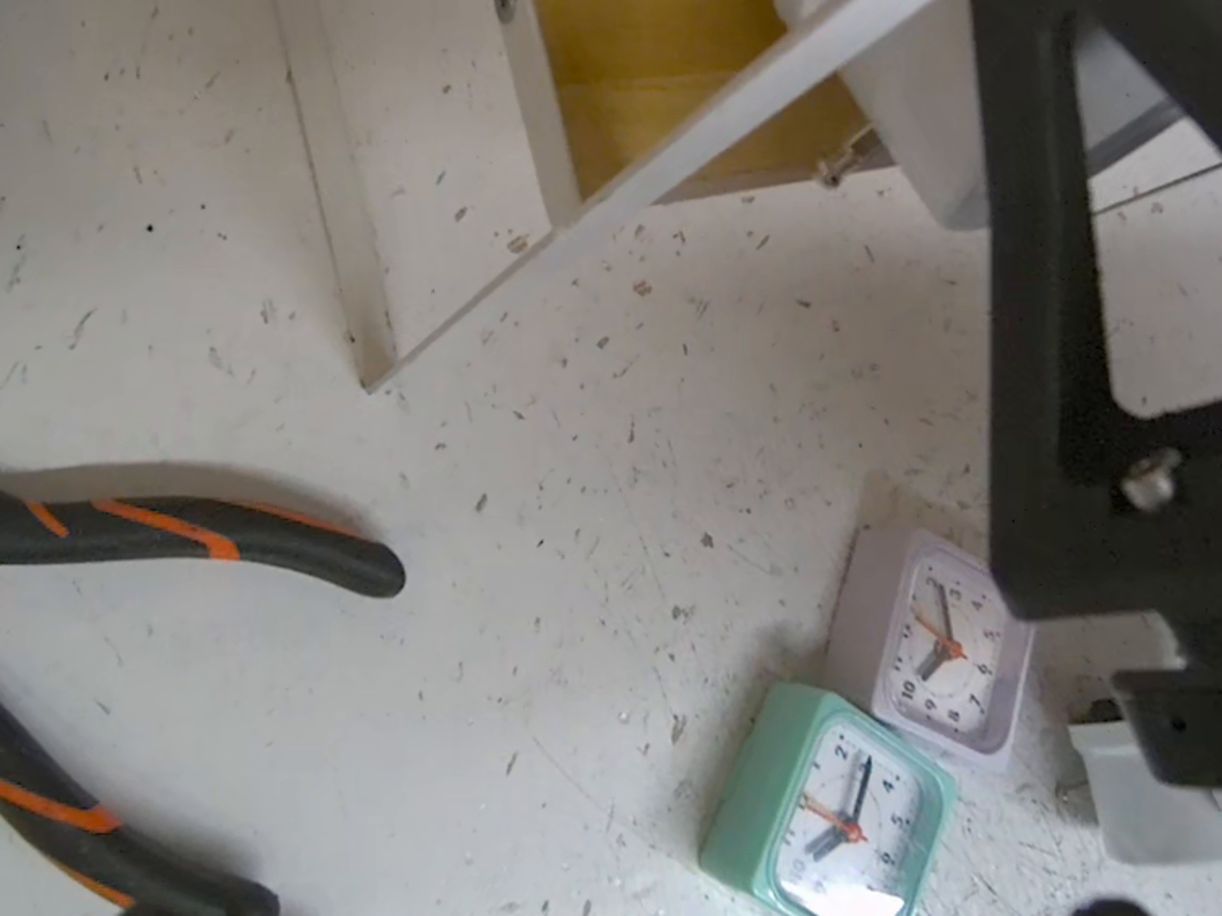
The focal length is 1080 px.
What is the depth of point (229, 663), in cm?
27.8
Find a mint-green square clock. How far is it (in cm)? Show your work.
Location: (830, 819)
Edge pixels: (732, 775), (927, 866)
Size in the image = sqrt((927 - 732)^2 + (866 - 775)^2) = 215 px
Real size: about 6.5 cm
Distance from the camera = focal length * real size / size in the image = 1080 * 6.5 / 215 = 32.7 cm
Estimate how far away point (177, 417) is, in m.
0.284
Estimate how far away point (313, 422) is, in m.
0.300
